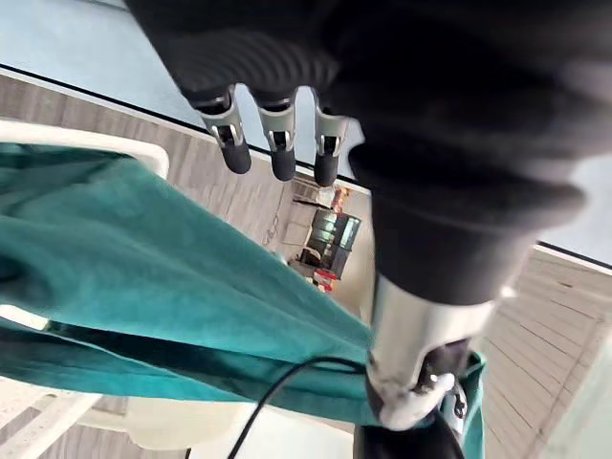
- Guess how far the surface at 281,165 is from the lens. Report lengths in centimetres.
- 18.1 centimetres, roughly.
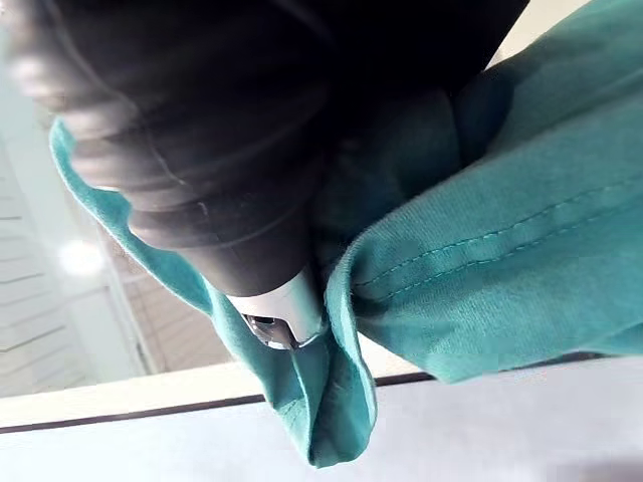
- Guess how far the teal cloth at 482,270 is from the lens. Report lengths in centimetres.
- 6.7 centimetres, roughly.
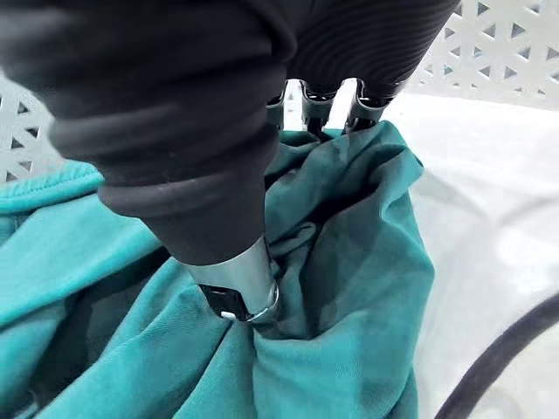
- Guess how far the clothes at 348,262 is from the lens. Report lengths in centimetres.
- 10.8 centimetres, roughly.
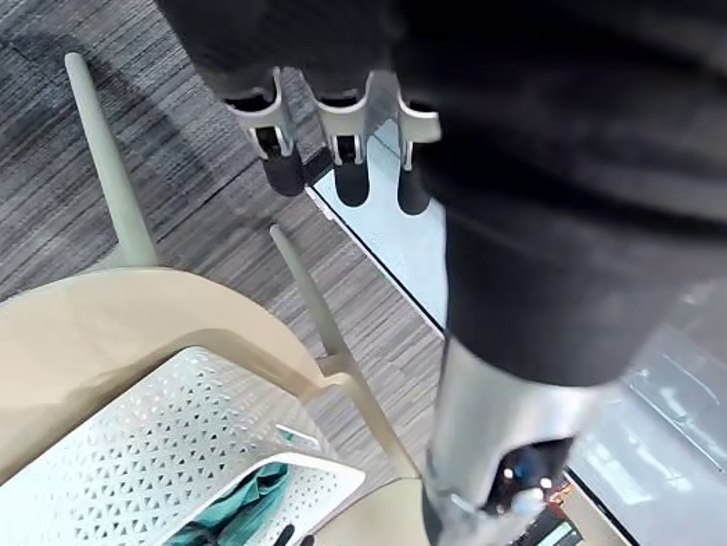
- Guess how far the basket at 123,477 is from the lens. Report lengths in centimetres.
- 33.0 centimetres, roughly.
